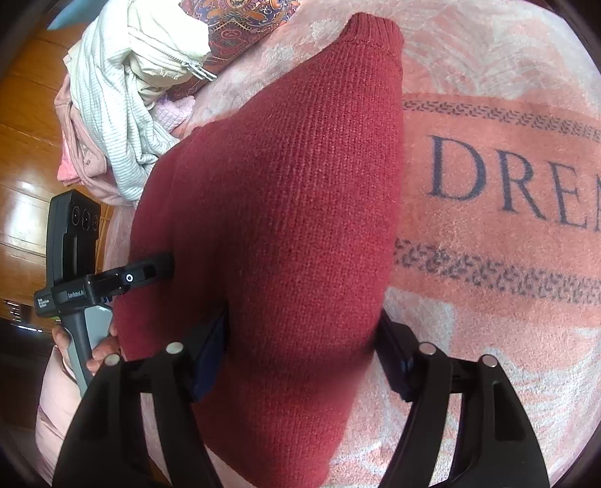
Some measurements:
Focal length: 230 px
How far away from the viewer does the point at (264,254) sit? Answer in a sentence.
I'd say 87 millimetres.
What's the distance from my viewpoint to the point at (447,316)? Tell me briefly.
93 millimetres.
Work out how far the point at (447,316) is from the point at (181,74). Answer in a sentence.
I'd say 356 millimetres.
